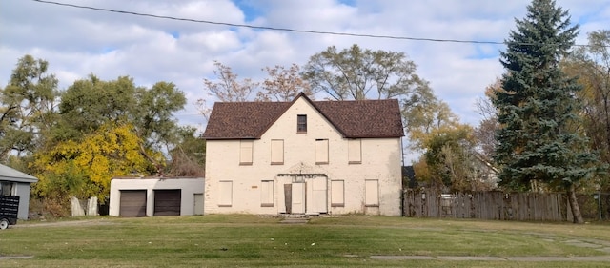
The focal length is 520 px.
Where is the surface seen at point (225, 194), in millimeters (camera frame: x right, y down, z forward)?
(-5237, 3951, 34500)

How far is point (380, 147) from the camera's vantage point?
3422cm

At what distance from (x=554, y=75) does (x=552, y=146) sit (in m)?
4.03

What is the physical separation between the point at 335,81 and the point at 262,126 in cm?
1709

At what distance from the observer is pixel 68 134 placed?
43.3 meters

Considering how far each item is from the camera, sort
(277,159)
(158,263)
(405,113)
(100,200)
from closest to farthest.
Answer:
(158,263) → (277,159) → (100,200) → (405,113)

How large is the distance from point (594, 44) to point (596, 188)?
8.71m

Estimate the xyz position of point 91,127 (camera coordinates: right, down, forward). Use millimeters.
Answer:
(-18182, -569, 44750)

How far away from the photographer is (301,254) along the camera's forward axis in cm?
1257

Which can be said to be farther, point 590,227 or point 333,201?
point 333,201

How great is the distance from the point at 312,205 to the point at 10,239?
20233 mm

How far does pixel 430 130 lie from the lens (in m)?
54.2

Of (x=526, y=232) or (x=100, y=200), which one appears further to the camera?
(x=100, y=200)

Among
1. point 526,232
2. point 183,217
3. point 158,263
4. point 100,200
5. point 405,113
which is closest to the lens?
point 158,263

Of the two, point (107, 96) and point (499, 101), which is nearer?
point (499, 101)

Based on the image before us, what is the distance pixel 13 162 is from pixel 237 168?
79.8 ft

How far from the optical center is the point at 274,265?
35.6 feet

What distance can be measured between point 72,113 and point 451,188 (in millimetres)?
31670

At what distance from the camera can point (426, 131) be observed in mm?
54062

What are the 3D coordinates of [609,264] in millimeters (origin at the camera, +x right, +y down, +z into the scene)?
(6684, 2866, 11508)

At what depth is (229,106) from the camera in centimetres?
3747

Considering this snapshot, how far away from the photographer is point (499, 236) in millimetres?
18188

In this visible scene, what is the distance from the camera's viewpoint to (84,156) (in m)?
42.1
